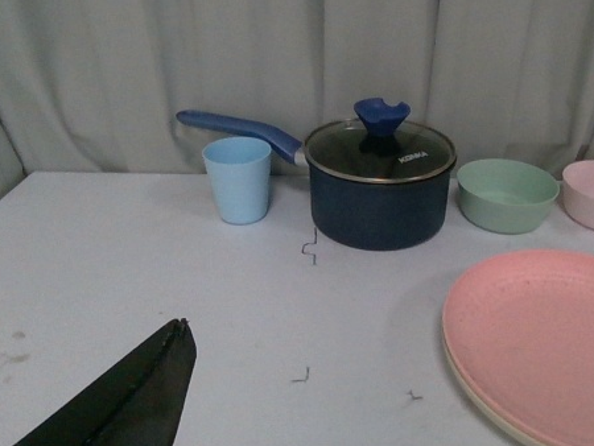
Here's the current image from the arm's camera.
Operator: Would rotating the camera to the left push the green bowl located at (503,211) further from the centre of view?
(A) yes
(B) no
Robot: A
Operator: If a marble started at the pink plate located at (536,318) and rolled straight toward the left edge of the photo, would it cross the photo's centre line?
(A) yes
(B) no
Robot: A
